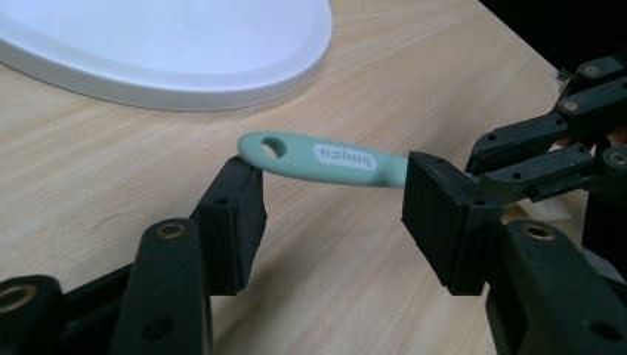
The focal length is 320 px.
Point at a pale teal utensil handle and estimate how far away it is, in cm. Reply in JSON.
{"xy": [300, 157], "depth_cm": 8.7}
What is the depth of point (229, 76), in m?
0.15
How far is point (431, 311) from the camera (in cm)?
14.2
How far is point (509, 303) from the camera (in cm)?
6.6
